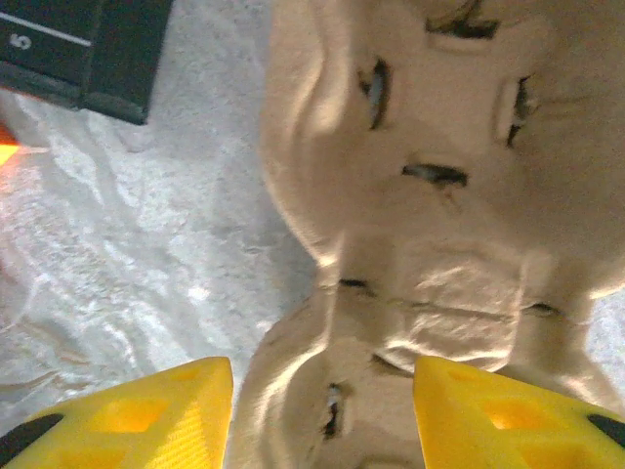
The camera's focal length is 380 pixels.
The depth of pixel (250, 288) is 6.3 in.
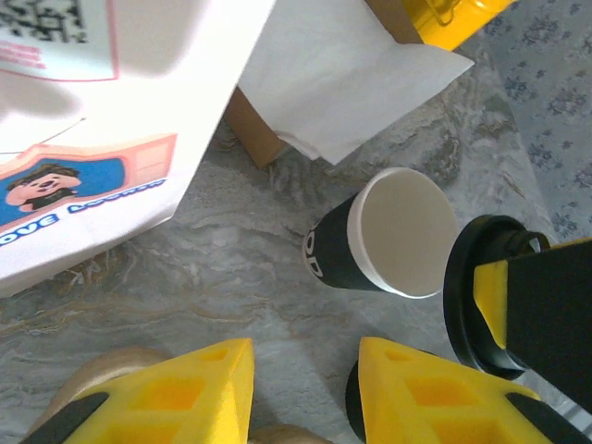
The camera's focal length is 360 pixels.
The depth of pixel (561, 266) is 4.7 in.
